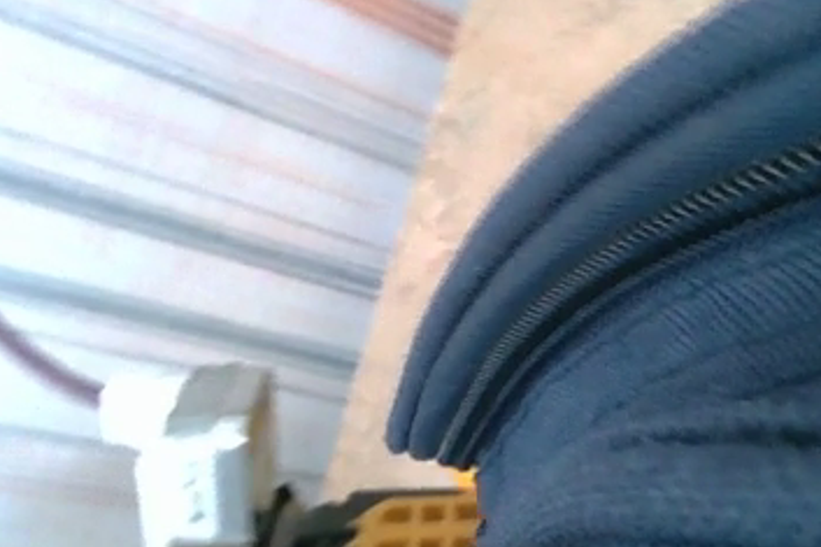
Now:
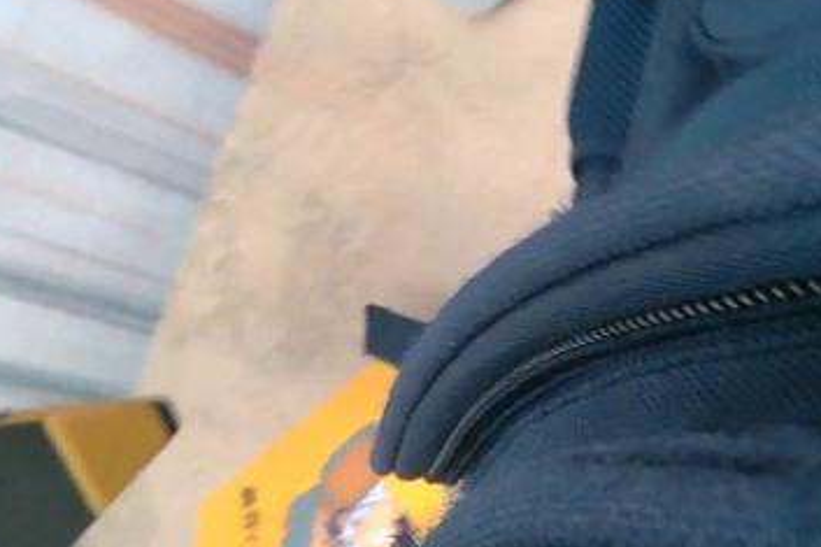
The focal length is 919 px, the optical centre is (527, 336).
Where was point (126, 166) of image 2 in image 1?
[345, 142]
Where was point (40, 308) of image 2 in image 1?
[276, 277]
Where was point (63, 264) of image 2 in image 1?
[295, 235]
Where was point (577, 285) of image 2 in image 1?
moved
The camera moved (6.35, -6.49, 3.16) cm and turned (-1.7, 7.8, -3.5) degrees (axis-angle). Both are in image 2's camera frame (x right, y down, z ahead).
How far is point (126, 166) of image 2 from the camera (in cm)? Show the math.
Match in image 1: (345, 142)
Lens distortion: small
With the camera's turn undone = (345, 142) rotated by (1.7, -7.8, 3.5) degrees = (223, 90)
Parallax in x = 223 - 126 = 97 px
Pixels from centre = 223 - 527 = -304 px
Depth = (focal length · move right - pixels from centre · move ahead) / parallax = (919 · 6.35 - (-304) · 3.16) / 97 = (5835.65 - (-960.64)) / 97 = 6796.29 / 97 = 70.1 cm
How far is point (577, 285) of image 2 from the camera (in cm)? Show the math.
Match in image 1: it moved, so can't triangulate
Depth ≈ 8.1 cm
